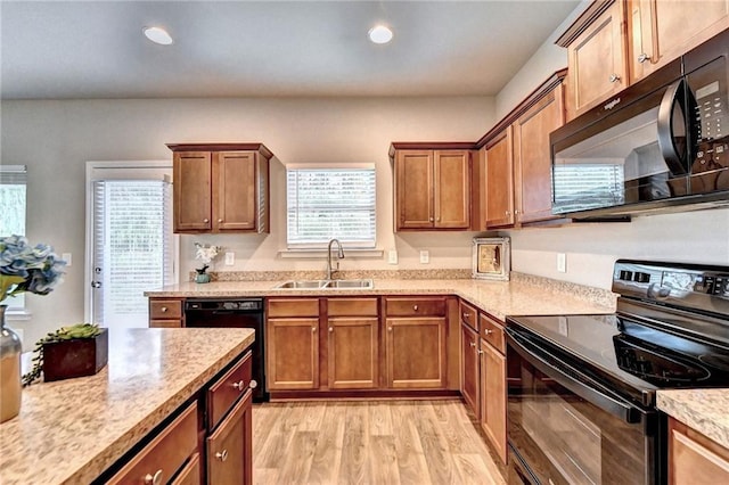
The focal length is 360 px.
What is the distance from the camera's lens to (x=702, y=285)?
132 cm

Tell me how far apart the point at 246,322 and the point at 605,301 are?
8.01 feet

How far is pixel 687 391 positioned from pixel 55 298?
15.3 ft

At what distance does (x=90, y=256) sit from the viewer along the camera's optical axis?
3523 mm

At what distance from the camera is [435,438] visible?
2357mm

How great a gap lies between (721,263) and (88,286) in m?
4.60

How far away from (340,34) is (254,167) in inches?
51.7

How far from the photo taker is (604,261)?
6.63 ft

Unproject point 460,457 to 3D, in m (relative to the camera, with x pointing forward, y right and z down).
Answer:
(2.16, 0.58, 1.28)

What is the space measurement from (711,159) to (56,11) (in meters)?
3.40

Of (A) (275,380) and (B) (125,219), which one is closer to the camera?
(A) (275,380)

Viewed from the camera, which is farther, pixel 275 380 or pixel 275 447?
pixel 275 380

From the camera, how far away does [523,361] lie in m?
1.61

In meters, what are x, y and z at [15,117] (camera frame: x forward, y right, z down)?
(3.58, -3.47, -1.24)

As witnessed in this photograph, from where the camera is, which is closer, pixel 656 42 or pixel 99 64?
pixel 656 42

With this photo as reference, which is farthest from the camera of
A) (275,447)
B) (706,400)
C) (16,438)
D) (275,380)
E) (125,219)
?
(125,219)

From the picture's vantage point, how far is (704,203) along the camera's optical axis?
3.61 feet

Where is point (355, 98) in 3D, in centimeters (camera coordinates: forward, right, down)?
(356, -8, -142)

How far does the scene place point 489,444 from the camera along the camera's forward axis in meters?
2.27

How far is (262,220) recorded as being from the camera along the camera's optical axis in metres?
3.36

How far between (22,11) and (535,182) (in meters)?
3.38

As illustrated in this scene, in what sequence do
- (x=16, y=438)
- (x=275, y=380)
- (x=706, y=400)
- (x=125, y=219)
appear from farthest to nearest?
(x=125, y=219) > (x=275, y=380) > (x=706, y=400) > (x=16, y=438)

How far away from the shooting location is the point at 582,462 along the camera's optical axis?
46.8 inches
